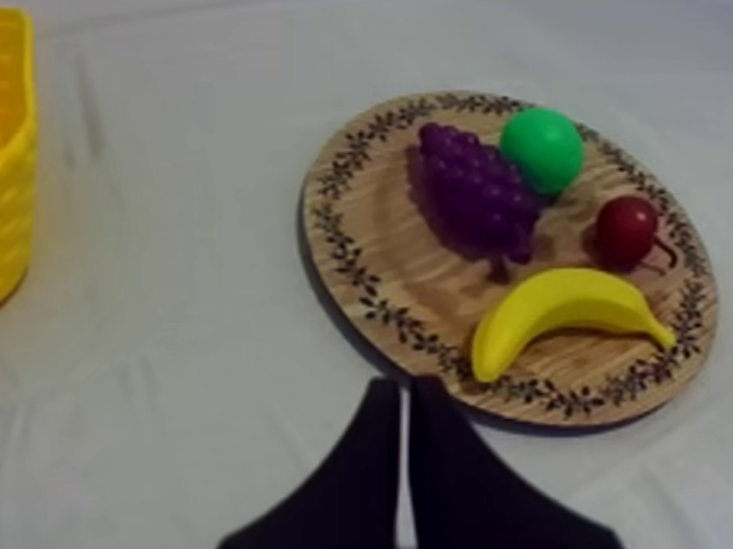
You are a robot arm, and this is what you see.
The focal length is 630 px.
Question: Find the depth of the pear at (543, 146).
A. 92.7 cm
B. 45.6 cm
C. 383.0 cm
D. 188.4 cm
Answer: B

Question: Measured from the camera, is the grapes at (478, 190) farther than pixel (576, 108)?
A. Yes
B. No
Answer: B

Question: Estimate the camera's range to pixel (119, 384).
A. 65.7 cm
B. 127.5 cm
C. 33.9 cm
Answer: C

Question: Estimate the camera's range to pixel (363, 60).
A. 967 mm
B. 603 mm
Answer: B

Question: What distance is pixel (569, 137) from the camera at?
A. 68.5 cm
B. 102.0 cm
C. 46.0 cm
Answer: C

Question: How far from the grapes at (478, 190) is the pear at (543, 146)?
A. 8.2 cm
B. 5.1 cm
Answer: A

